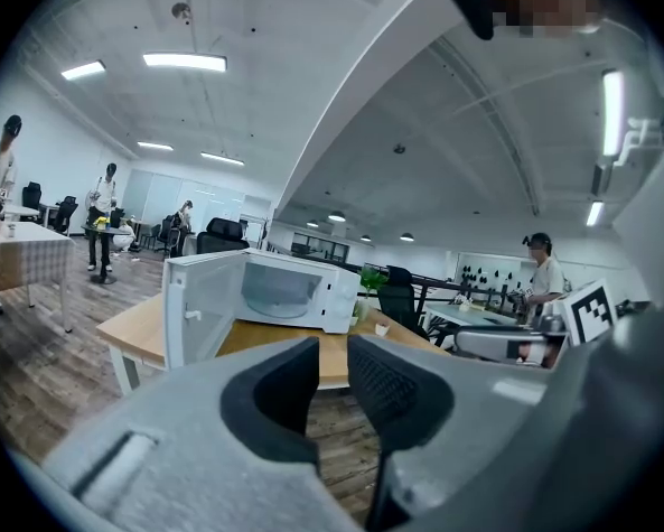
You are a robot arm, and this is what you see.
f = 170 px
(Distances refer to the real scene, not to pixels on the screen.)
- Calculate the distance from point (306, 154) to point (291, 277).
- Best guess: 161.0 centimeters.
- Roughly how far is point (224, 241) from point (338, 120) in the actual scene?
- About 148.2 centimeters apart.
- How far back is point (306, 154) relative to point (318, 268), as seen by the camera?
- Looks like 109.4 centimeters.
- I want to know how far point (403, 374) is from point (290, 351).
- 5.7 centimeters or so.
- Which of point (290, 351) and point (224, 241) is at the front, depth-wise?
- Looks like point (290, 351).
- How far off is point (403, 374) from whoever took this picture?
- It's 6.2 centimeters away.
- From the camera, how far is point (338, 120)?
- Point (338, 120) sits about 109.0 centimeters away.
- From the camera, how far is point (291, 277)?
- Depth: 83.1 centimeters.
